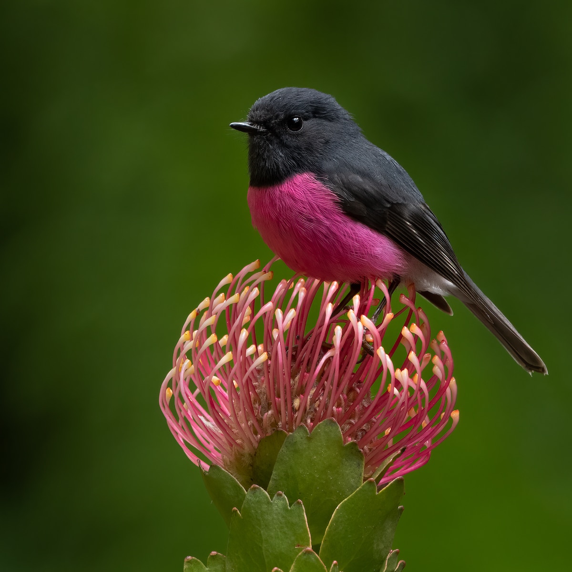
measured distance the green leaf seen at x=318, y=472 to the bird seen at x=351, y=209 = 99 mm.
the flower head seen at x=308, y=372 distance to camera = 309 mm.
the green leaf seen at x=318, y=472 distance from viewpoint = 280 mm.
